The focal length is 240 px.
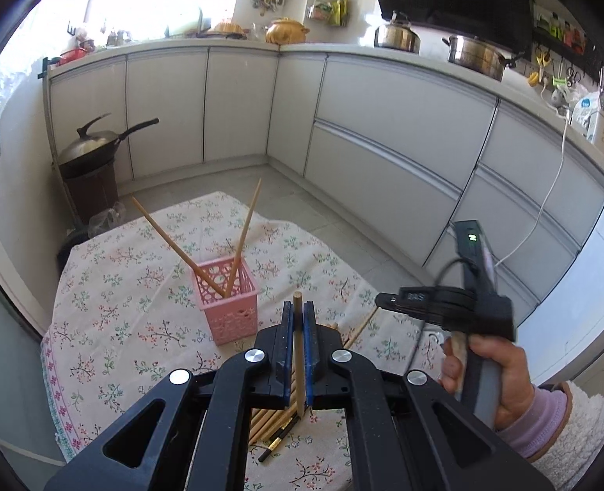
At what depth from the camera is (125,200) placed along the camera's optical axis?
95.8 centimetres

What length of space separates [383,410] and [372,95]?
93.2 cm

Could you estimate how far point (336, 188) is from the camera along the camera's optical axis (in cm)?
105.1

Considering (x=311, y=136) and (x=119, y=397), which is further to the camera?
(x=311, y=136)

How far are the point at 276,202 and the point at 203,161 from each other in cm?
50.2

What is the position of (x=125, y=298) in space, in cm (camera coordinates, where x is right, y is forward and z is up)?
(-30.5, 32.7, -9.1)

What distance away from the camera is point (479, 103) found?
0.450 metres

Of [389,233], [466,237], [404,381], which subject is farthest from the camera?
[389,233]

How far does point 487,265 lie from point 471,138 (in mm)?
581

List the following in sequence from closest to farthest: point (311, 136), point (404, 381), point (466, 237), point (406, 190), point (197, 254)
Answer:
point (404, 381)
point (466, 237)
point (197, 254)
point (406, 190)
point (311, 136)

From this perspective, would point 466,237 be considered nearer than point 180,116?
Yes

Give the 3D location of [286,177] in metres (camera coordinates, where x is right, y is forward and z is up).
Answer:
(-0.093, 1.383, 0.403)

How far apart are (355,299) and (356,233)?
2.165 ft

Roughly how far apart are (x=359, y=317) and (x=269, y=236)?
0.260 m

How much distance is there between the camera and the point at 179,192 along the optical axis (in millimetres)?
1095

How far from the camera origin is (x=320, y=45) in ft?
2.550

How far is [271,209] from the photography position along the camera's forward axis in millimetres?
1099

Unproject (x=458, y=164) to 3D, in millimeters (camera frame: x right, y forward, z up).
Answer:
(471, 583, 244)

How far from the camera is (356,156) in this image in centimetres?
90.1

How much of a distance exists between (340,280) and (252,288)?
212 millimetres

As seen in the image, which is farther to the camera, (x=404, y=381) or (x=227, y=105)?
(x=227, y=105)

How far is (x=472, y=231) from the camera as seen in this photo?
0.192m

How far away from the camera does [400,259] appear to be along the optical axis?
2.999 feet
